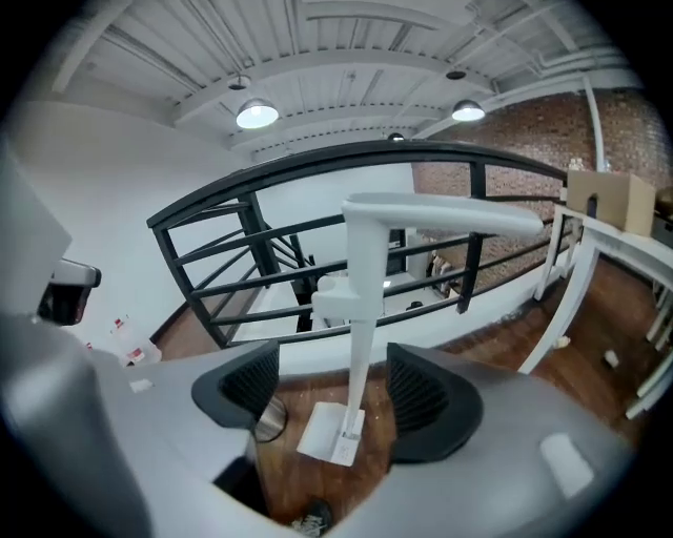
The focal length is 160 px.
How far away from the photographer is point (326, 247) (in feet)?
20.302

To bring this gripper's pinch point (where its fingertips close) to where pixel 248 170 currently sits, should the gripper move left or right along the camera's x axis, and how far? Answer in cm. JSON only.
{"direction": "left", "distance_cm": 26.4}

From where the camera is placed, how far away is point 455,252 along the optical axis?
421.9 cm

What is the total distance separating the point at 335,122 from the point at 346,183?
6.719 feet

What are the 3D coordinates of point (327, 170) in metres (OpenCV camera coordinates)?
(-0.016, -0.308, 0.473)

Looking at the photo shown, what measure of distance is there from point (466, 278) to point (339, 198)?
5415 mm

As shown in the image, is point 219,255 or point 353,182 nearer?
point 219,255

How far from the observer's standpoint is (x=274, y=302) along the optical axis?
59.33 inches

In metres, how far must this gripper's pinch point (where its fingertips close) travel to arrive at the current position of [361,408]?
0.765

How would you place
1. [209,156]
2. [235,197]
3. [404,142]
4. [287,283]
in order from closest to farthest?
[404,142] → [235,197] → [287,283] → [209,156]

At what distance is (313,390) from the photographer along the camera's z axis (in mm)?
704

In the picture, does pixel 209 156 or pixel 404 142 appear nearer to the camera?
pixel 404 142

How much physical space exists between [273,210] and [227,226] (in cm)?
265.5

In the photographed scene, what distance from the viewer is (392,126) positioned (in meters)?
4.416

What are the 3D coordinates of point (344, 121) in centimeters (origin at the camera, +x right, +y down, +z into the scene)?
(36.1, -433.1, 381.0)

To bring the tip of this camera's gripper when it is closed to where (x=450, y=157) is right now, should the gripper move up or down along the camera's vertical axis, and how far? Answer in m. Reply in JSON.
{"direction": "up", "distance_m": 0.464}

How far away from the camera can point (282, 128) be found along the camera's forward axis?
305.7 cm

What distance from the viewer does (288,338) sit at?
0.767 meters

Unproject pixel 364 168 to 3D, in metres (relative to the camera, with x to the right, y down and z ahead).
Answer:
(1.150, -3.489, 5.162)

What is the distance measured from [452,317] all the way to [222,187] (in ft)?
4.214

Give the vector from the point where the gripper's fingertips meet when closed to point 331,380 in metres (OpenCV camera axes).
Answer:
(0.004, 0.562, 0.633)

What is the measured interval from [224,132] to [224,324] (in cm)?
448.0

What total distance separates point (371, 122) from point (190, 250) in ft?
19.592

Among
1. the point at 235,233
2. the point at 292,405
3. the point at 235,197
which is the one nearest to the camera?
the point at 235,197

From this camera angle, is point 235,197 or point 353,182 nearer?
point 235,197

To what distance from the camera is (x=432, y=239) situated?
17.505ft

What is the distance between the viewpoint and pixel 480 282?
3.184 m
